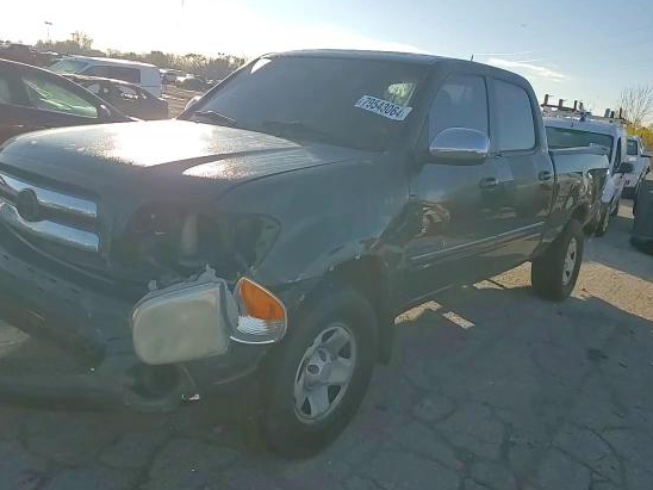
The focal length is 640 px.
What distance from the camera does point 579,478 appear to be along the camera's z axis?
3.24 m

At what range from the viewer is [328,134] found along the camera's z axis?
3.50m

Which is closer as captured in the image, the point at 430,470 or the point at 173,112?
the point at 430,470

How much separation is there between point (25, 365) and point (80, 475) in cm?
57

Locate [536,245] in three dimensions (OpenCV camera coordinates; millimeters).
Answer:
(1766, -1, 5355)

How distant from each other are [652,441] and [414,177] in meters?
2.12

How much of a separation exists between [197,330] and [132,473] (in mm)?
906

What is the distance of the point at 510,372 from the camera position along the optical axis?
14.6 ft

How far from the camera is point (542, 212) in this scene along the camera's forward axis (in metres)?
5.14

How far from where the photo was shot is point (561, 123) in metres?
11.5

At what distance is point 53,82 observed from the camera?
712 cm

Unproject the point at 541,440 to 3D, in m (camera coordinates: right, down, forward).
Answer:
(1.19, 1.08, 3.56)

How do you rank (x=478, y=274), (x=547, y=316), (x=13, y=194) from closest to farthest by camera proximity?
(x=13, y=194)
(x=478, y=274)
(x=547, y=316)

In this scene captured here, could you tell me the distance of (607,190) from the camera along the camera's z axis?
1020 centimetres

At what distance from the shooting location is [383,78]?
3774 mm

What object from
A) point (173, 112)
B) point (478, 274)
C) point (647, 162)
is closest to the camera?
point (478, 274)

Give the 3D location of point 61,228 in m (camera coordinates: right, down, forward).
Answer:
(-1.10, -0.07, 2.64)

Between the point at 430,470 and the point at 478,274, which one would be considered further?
the point at 478,274

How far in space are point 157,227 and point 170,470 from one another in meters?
1.10

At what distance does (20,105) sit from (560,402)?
6.03 meters

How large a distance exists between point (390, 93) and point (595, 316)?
3625 mm

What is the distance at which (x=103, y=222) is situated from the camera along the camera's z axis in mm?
2482

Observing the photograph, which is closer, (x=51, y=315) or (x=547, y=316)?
(x=51, y=315)
